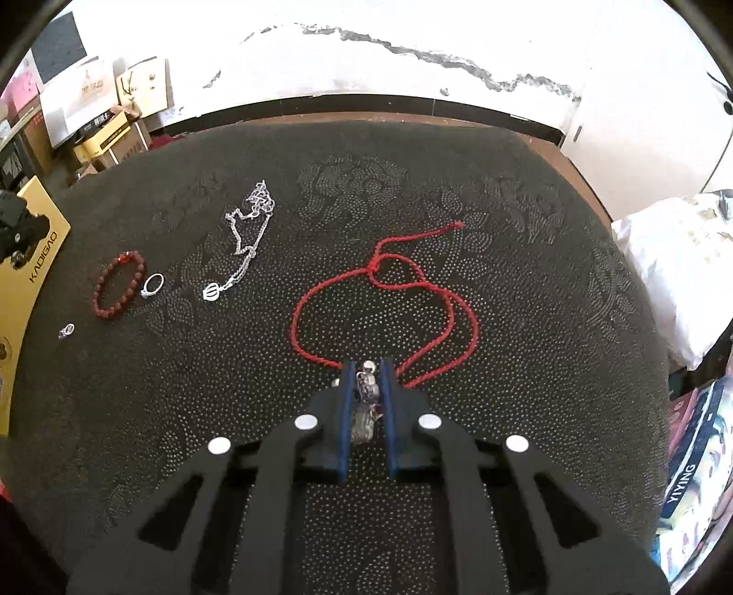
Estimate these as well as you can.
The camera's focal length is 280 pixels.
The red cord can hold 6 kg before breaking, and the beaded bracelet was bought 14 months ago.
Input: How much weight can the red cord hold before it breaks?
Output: 6 kg
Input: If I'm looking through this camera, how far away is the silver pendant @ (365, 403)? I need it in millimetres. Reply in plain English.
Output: About 113 millimetres from the camera.
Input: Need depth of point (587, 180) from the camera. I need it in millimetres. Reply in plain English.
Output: Approximately 1042 millimetres.
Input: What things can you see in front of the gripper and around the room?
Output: There is a red cord with a silvery charm, a silver chain, a beaded bracelet, a ring, some boxes and a white bag.
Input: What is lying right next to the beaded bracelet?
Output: A silver ring
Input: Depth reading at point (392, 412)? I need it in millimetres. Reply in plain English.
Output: That's 87 millimetres.
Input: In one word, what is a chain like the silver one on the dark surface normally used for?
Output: Adornment
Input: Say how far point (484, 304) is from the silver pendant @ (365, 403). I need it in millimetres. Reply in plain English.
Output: Roughly 98 millimetres in a straight line.
